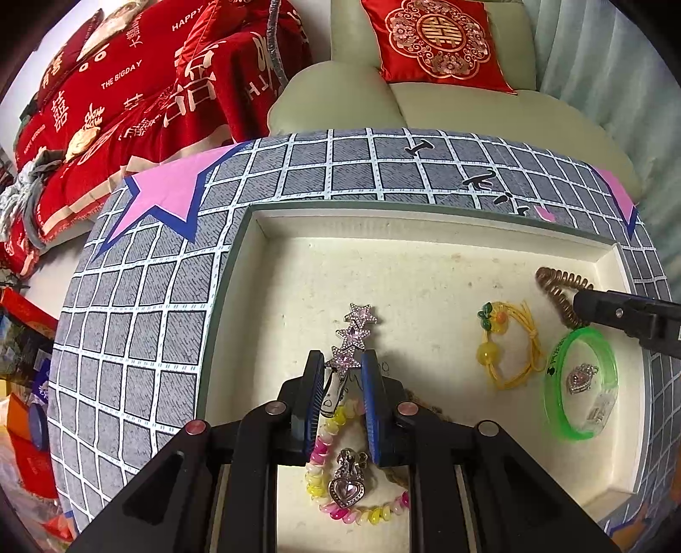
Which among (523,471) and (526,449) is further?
(526,449)

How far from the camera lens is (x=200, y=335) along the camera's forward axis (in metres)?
0.153

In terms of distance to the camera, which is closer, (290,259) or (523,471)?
(523,471)

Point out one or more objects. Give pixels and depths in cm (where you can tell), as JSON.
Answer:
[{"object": "red cushion", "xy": [439, 43]}, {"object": "cream tray", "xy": [273, 272], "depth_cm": 16.4}, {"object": "pink star hair clip", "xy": [356, 336], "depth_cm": 14.0}, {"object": "heart charm", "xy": [347, 489], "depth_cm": 10.4}, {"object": "pink-yellow bead bracelet", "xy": [324, 464]}, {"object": "pale green sofa", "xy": [468, 119], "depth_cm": 42.6}]

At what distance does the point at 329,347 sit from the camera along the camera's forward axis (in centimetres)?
14.2

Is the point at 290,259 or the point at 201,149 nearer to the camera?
the point at 290,259

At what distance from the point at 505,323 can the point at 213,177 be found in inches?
10.84

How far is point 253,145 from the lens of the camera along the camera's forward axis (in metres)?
0.237

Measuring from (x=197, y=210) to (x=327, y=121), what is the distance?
0.912ft

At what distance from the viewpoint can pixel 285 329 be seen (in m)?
0.148

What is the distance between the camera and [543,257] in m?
0.159

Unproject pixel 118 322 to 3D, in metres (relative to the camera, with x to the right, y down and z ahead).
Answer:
(-0.188, 0.026, 0.159)

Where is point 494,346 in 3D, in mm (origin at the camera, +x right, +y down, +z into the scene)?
(85, 31, 129)

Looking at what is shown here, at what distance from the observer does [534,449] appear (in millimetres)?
105

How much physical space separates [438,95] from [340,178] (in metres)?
0.536

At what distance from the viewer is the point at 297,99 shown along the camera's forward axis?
0.385 m

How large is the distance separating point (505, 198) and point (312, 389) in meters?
0.214

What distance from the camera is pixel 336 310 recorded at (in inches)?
5.96
